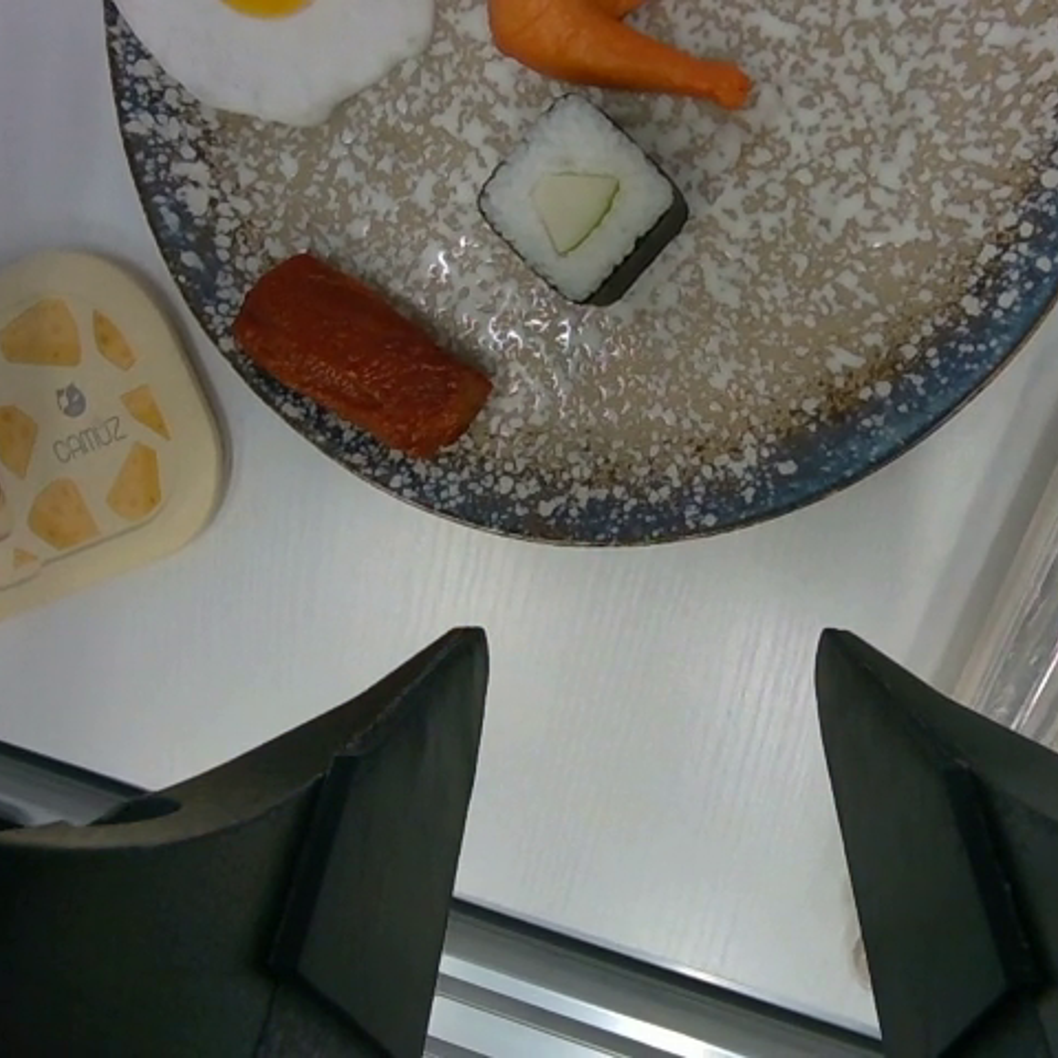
the sushi roll at column 585, row 208 z distance from camera - 21.8 centimetres
the sushi roll at column 585, row 208 real width - 4.4 centimetres
range the fried egg at column 281, row 60 to the speckled plate at column 898, row 208 - 17.3 centimetres
the speckled plate at column 898, row 208 distance from viewpoint - 22.7 centimetres
